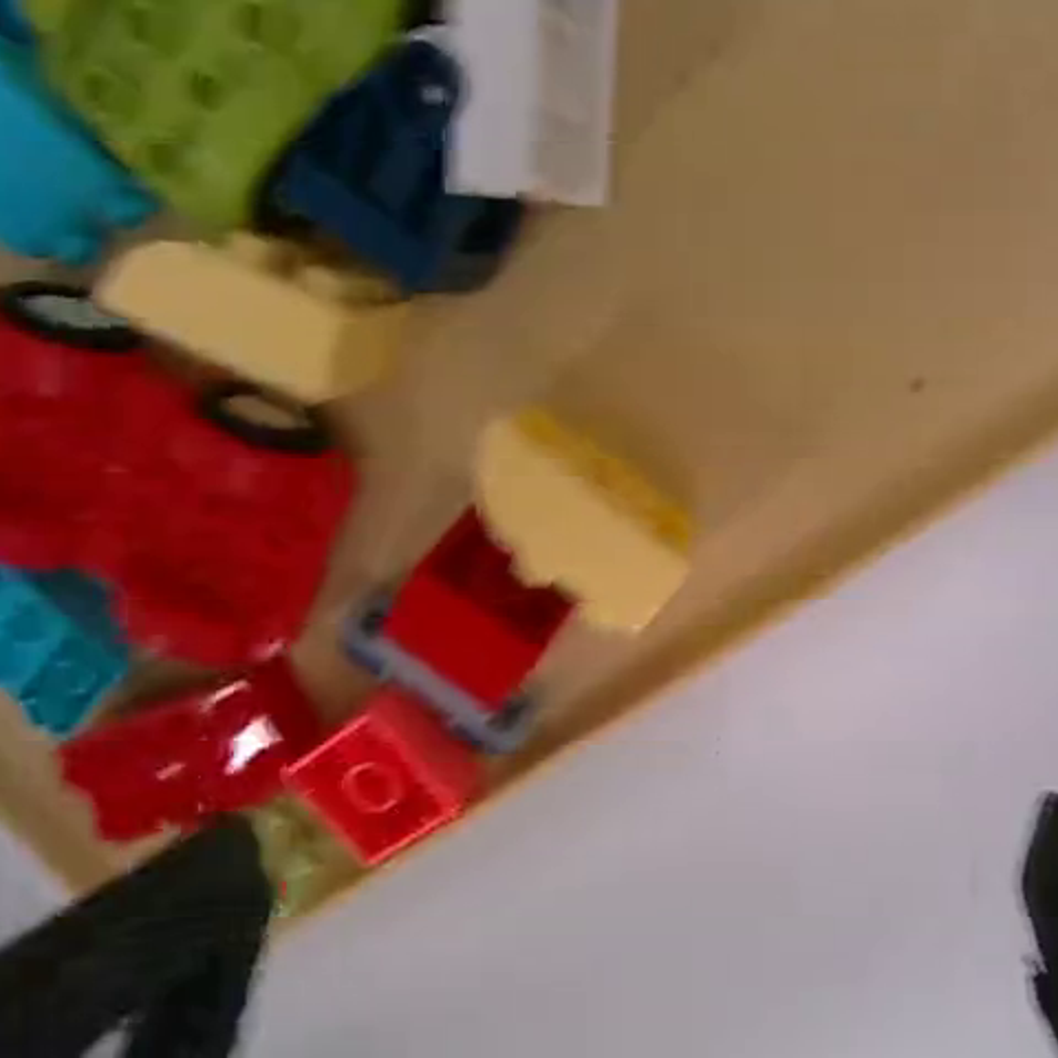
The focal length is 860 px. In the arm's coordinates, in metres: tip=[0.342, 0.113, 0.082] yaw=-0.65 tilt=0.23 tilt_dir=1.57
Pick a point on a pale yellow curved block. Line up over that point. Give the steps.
Pale yellow curved block: at (585, 523)
Where the gripper would land: (709, 562)
Offset right in the image: about -0.022 m
Offset up in the image: about 0.017 m
Image right, in the arm's axes = (cos(yaw), sin(yaw)) = (cos(-0.65), sin(-0.65)) = (0.796, -0.605)
Image up, in the arm's axes = (-sin(yaw), cos(yaw)) = (0.605, 0.796)
Move = offset right * image right + offset up * image up = -0.022 * (0.796, -0.605) + 0.017 * (0.605, 0.796) = (-0.007, 0.027) m
New position = tip + move = (0.342, 0.113) + (-0.007, 0.027) = (0.335, 0.140) m
Distance to move = sqrt((-0.007)^2 + 0.027^2) = 0.028 m
Already lined up (within 0.02 m)? 0.028 >= 0.02, so no
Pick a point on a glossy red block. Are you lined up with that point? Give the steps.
Glossy red block: at (389, 781)
Where the gripper would land: (709, 562)
Offset right in the image: about -0.074 m
Offset up in the image: about -0.053 m
Image right, in the arm's axes = (cos(yaw), sin(yaw)) = (cos(-0.65), sin(-0.65)) = (0.796, -0.605)
Image up, in the arm's axes = (-sin(yaw), cos(yaw)) = (0.605, 0.796)
Move = offset right * image right + offset up * image up = -0.074 * (0.796, -0.605) + (-0.053) * (0.605, 0.796) = (-0.091, 0.003) m
New position = tip + move = (0.342, 0.113) + (-0.091, 0.003) = (0.251, 0.116) m
Distance to move = sqrt((-0.091)^2 + 0.003^2) = 0.091 m
Lined up (within 0.02 m)? 0.091 >= 0.02, so no
